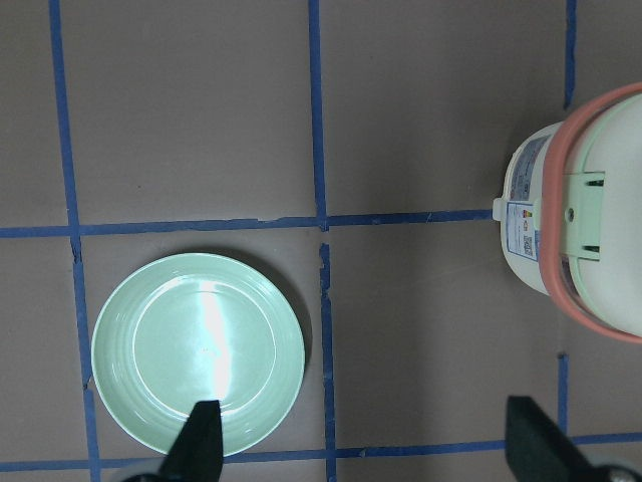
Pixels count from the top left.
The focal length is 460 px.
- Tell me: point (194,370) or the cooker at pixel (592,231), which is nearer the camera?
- The cooker at pixel (592,231) is closer to the camera.
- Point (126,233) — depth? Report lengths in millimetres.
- It's roughly 457mm from the lens.
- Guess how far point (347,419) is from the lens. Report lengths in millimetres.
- It's roughly 483mm from the lens.
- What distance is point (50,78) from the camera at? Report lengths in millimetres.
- The camera is 441mm from point (50,78).
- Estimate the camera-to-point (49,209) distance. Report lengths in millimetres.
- Depth: 453mm.
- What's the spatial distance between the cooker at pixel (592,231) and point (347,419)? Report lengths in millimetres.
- About 307mm.
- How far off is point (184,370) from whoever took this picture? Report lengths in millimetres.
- Its depth is about 470mm.
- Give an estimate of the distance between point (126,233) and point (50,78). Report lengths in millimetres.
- Close to 162mm.
